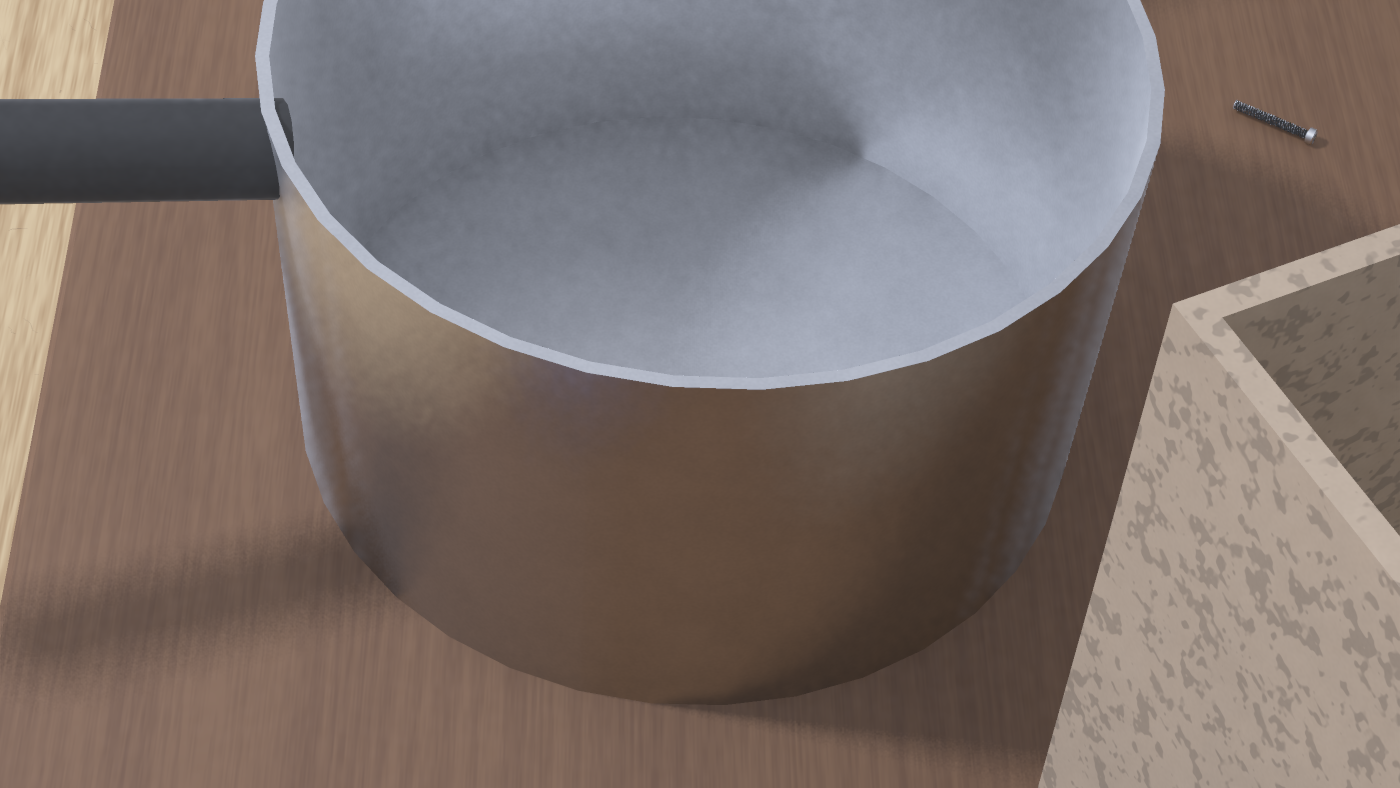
Input: Tell me the distance from the viewpoint to the bolt at (1277, 122). In centimetres, please. Digits only.
Output: 75
Input: Find the depth of point (945, 638). In centimetres, please. Digits only.
Output: 63
Input: What is the true 3D distance from the bolt at (1277, 122) to point (945, 638)? In centimetres, please. Digits only.
Output: 21
Input: How far into the scene is the pot at (677, 261), counting from the camera? In centimetres, please. Digits only.
Output: 70
Input: What is the true 3D distance from the pot at (677, 261) to point (1132, 730)? In centimetres, please. Digits only.
Output: 27
